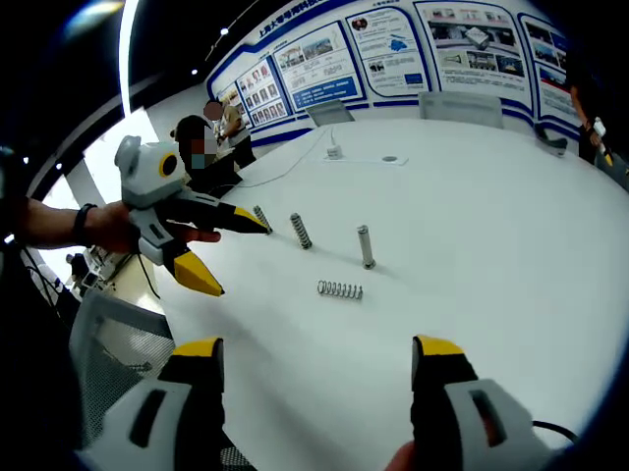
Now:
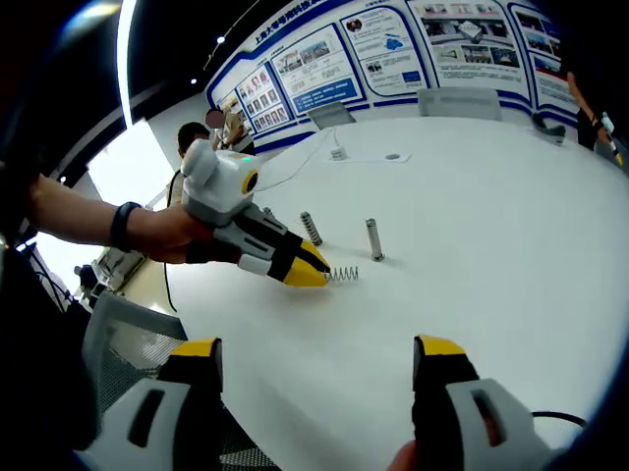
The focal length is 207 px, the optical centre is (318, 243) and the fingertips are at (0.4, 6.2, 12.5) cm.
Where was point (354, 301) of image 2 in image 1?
[344, 310]
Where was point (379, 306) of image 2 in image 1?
[370, 316]
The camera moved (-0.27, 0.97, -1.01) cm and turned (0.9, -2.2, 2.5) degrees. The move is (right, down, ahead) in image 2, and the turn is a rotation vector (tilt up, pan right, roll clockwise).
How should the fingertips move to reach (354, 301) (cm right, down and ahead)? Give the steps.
Match in image 1: (344, 310)
Lens distortion: small
With the camera's turn undone = (344, 310) rotated by (-0.9, 2.2, -2.5) degrees = (355, 313)
Disparity in y = 313 - 301 = 12 px
Pixels from centre = 313 - 243 = 70 px
Depth = (focal length × move down - pixels from centre × move ahead) / disparity = (207 × 0.97 - 70 × (-1.01)) / 12 = (200.79 - (-70.7)) / 12 = 271.49 / 12 = 22.6 cm
Right of the camera ≈ 4.1 cm
Down from the camera ≈ 6.7 cm
Offset = (right, down, depth) - fingertips = (4.1, 6.7, 22.6) - (0.4, 6.2, 12.5) = (3.7, 0.5, 10.1) cm
Would closing now pinch that exact spot? no
